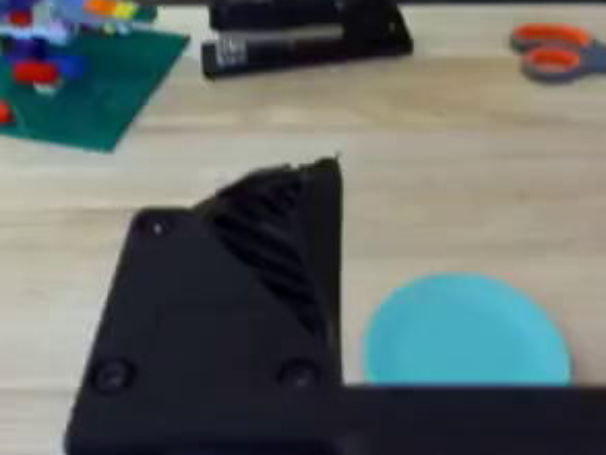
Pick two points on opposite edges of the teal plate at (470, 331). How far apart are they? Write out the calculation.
Actual size ≈ 11.2 cm
Opposite edges: (367, 328), (559, 330)
Apparent size = sqrt((559 - 367)^2 + (330 - 328)^2) = 192 px
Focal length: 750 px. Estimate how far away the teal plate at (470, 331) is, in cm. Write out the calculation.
Depth = focal length * actual size / apparent size = 750 * 11.2 / 192 = 43.8 cm
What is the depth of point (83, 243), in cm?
50.3
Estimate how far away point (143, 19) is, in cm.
60.4
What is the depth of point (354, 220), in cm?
51.7
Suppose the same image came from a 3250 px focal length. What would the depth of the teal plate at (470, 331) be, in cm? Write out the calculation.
Depth = focal length * actual size / apparent size = 3250 * 11.2 / 192 = 189.6 cm
